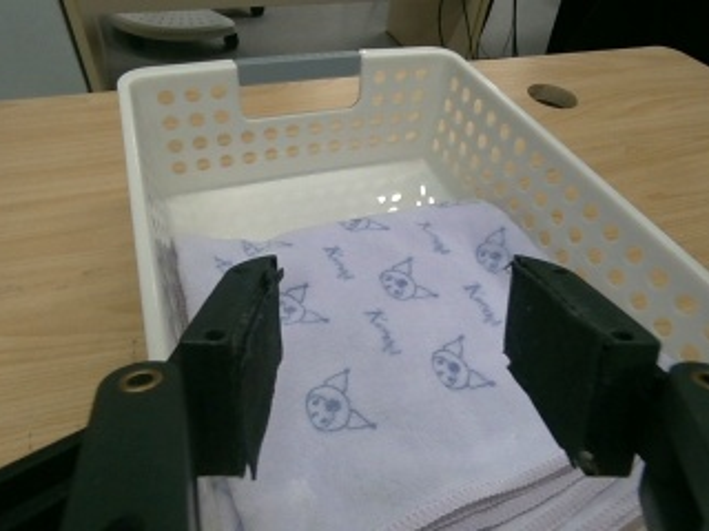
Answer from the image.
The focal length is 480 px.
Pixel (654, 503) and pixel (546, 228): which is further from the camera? Pixel (546, 228).
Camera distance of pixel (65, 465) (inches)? It's about 2.4 inches away.
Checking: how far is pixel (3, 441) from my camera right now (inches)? Estimated at 7.8 inches.
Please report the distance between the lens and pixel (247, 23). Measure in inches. About 74.7 inches.
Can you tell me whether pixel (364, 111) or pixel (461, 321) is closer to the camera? Should be pixel (461, 321).
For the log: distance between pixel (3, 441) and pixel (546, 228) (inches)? Straight line: 11.0 inches.
